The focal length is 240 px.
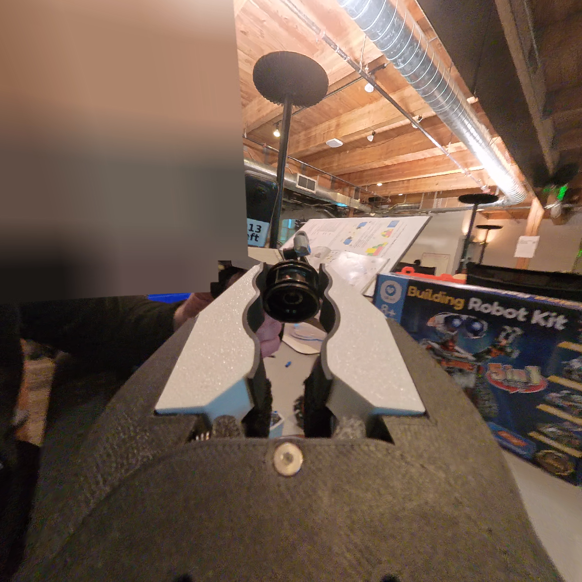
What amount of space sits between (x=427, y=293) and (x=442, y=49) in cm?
350.9

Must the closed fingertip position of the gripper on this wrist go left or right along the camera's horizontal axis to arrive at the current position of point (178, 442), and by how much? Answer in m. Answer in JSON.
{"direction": "left", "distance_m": 0.026}

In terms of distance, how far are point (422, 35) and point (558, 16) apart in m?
1.567

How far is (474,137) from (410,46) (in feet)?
5.954

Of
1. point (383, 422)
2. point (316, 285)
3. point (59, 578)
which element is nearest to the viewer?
point (59, 578)

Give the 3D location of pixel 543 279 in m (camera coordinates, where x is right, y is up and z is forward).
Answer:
(1.119, 0.053, 1.080)

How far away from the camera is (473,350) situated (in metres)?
0.381

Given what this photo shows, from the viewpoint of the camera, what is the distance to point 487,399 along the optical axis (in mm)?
372

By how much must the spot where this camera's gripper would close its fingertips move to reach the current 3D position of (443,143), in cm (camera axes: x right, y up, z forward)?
(264.2, 254.9, 408.4)

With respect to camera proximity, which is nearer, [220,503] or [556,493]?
[220,503]

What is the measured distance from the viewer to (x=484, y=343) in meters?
0.371

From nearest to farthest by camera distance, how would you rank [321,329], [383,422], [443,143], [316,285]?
[383,422]
[316,285]
[321,329]
[443,143]

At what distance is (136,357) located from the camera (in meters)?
0.375

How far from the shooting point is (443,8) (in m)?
1.433

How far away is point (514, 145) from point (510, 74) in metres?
0.813

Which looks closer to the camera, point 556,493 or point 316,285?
point 316,285

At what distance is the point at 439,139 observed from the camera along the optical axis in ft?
13.860

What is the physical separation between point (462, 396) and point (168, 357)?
85 mm

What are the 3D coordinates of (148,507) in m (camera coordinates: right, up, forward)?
(-0.025, -0.038, 0.043)

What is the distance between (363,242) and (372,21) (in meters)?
2.031

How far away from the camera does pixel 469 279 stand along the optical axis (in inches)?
48.32

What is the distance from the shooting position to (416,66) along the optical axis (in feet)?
6.723

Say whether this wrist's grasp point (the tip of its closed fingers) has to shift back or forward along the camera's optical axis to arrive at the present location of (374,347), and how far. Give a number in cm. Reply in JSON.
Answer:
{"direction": "back", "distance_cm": 7.2}

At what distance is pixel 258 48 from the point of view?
3032 millimetres

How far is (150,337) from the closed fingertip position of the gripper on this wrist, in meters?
0.304

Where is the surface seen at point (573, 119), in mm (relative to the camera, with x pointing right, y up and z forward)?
(4072, 2472, 3522)
